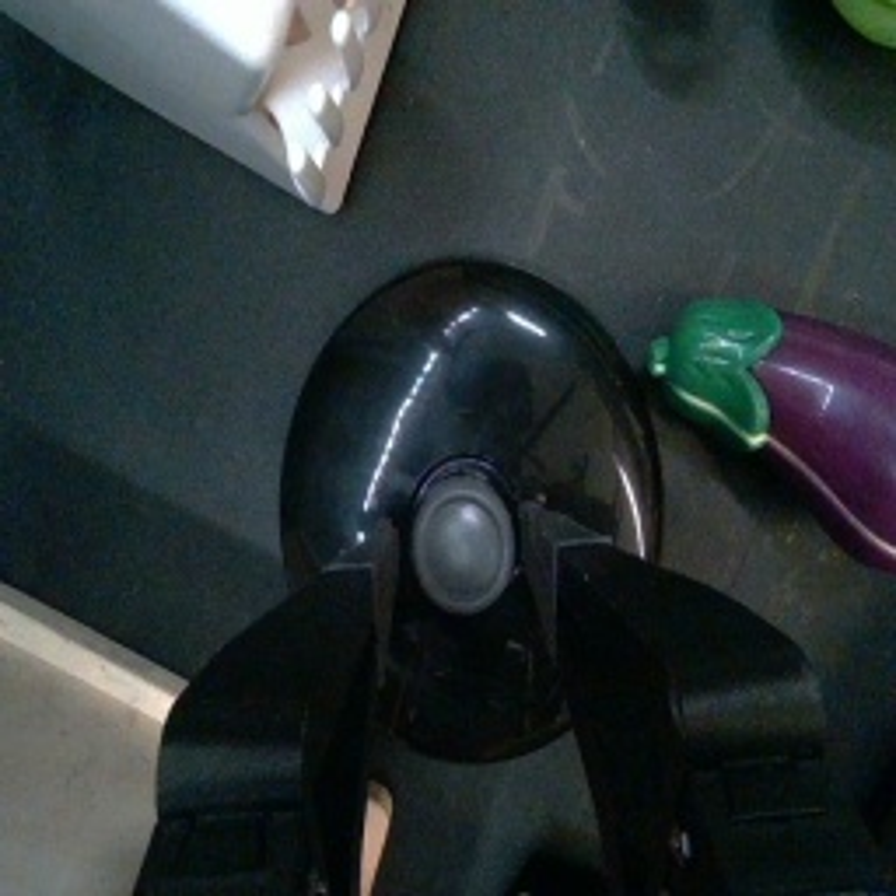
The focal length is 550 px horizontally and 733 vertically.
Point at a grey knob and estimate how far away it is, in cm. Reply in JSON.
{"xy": [463, 544], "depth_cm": 14.0}
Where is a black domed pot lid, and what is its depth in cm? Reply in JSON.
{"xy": [456, 397], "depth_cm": 15.0}
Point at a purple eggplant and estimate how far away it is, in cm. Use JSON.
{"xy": [803, 393], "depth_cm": 12.8}
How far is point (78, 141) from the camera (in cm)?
16.3
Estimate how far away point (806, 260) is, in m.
0.150
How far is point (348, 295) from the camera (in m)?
0.161
